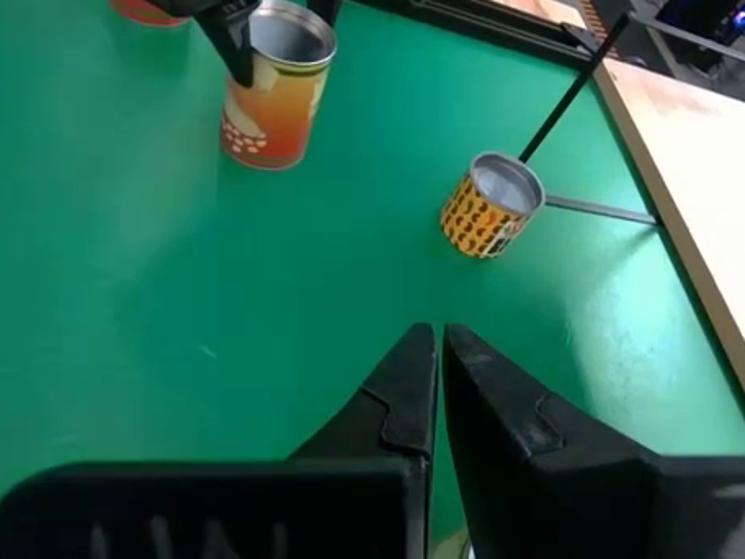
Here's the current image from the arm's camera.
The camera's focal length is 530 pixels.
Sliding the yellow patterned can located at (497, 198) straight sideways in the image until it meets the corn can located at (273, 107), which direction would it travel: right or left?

Left.

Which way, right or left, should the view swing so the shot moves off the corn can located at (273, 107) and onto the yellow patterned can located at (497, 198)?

Right.

